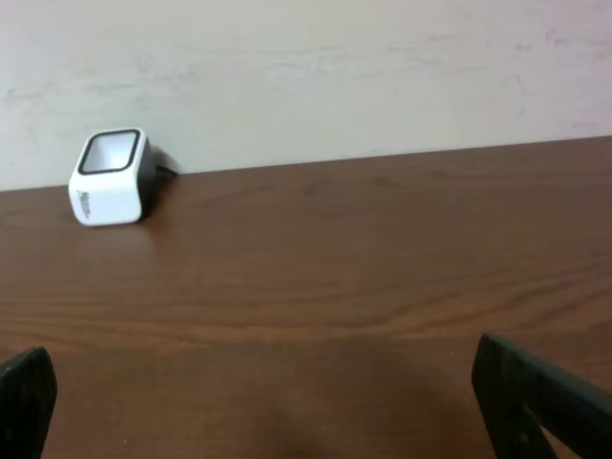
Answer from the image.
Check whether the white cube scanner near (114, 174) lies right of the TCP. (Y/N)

N

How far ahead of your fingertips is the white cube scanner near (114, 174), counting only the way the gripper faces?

Measured along the approach axis, the fingertips are short of the white cube scanner near (114, 174) by 0.391 m.

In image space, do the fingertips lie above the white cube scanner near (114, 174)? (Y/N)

N.

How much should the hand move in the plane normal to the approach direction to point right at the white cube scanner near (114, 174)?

To center the white cube scanner near (114, 174) on the tool axis, the gripper moves 0.168 m to the left and 0.072 m down.

